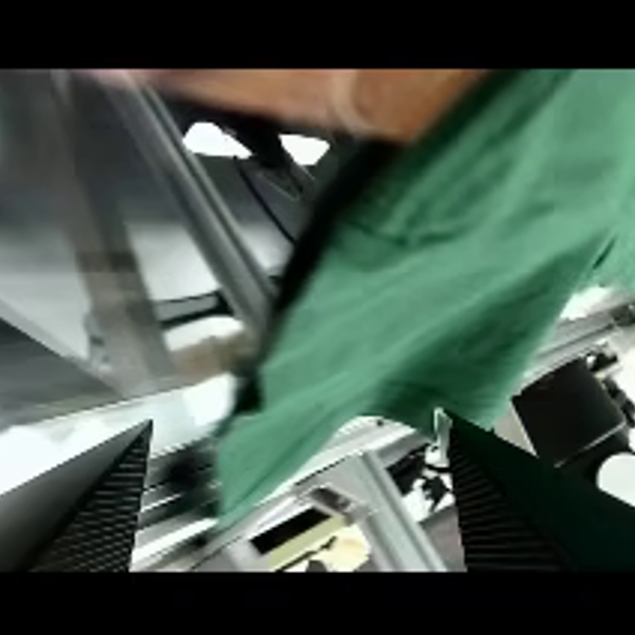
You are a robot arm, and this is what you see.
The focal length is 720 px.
- Has the surface at (549,393) got more than 40 cm of space between it and the camera?
- yes
- How far is it from the surface at (387,429) over to the surface at (549,393)?
- about 26.6 cm
- I'd like the distance from the camera to the surface at (369,426).
- about 41.0 cm
- In this picture, how far from the camera is the surface at (573,441)?
- about 61.3 cm
- Report the depth value at the surface at (564,444).
- about 61.6 cm
- Depth check: which is nearer the camera, the surface at (387,429) or the surface at (540,396)?
- the surface at (387,429)
- How much distance separates the camera from the surface at (573,453)?
- about 61.2 cm
